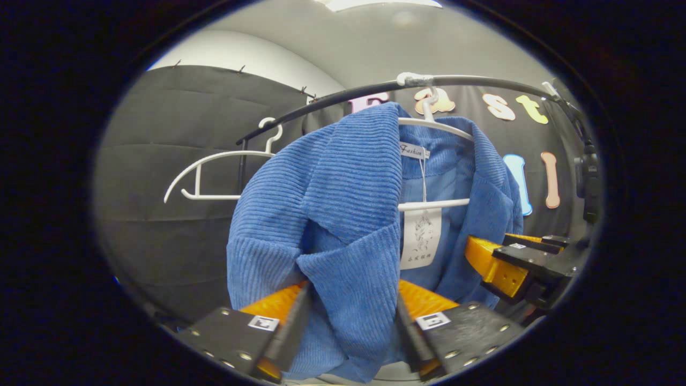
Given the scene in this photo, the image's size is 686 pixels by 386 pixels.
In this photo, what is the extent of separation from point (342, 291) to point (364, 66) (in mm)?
2954

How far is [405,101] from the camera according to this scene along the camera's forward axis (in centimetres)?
84.3

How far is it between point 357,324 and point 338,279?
0.136 feet

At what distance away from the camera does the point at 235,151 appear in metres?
0.265

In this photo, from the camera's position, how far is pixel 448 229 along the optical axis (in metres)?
0.176

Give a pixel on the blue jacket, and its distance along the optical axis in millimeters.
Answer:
(343, 214), 113 millimeters

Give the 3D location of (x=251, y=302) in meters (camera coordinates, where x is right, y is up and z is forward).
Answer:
(-0.063, -0.084, 0.084)

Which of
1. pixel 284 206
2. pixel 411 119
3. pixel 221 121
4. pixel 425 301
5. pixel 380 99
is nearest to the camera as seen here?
pixel 425 301

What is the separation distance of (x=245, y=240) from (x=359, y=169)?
0.326 feet

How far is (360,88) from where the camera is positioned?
207mm

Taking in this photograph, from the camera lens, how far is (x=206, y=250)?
2.074 feet

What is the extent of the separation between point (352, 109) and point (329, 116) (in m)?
0.175

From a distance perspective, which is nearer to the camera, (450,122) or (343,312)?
(343,312)

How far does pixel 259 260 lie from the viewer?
0.103 metres

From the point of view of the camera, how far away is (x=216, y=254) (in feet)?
2.209

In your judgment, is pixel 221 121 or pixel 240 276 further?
pixel 221 121

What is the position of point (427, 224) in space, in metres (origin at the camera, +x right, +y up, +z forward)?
(0.096, -0.037, 0.173)

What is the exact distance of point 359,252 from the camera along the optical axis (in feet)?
0.337
